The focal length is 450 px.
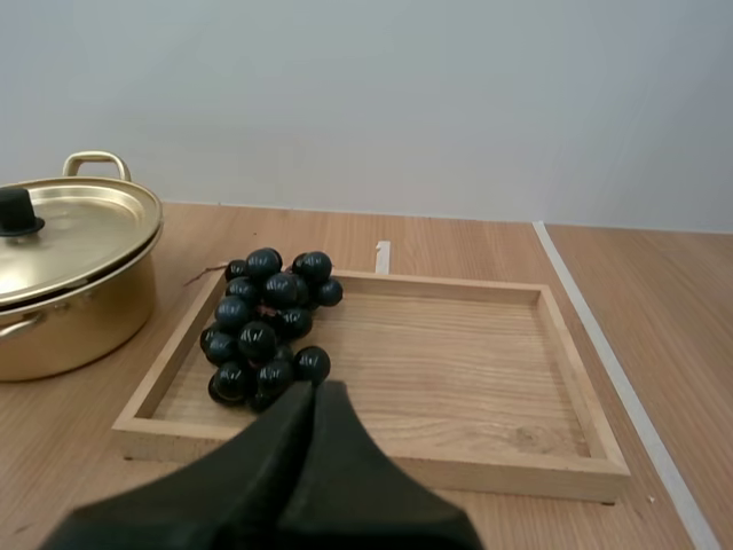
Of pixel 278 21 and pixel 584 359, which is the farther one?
pixel 278 21

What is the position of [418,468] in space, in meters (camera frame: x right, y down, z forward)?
(0.025, 0.096, 0.225)

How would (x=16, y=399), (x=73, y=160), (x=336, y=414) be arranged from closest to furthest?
(x=336, y=414) → (x=16, y=399) → (x=73, y=160)

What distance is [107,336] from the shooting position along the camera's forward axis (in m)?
0.292

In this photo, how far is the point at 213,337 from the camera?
0.836 feet

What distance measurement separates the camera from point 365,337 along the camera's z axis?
1.033ft

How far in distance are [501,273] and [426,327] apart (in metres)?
0.114

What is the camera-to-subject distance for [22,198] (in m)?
0.276

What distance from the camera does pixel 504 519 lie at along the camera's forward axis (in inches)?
8.61

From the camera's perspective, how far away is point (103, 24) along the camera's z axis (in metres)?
0.400

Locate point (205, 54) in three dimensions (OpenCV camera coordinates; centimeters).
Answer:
(-15.3, -21.0, 41.1)

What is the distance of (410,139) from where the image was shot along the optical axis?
1.457 ft

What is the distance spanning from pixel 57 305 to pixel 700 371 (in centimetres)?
41.2

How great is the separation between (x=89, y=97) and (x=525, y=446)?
499 mm

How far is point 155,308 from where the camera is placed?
34.7cm

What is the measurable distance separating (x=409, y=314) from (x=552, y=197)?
0.238 meters

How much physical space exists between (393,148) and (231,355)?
11.30 inches

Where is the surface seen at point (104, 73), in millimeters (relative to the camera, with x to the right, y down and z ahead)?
(-256, -199, 426)

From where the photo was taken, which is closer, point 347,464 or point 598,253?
point 347,464

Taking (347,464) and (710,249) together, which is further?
(710,249)

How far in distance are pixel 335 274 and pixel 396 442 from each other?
156mm

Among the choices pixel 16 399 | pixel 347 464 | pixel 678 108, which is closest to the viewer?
pixel 347 464

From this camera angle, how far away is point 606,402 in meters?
0.280
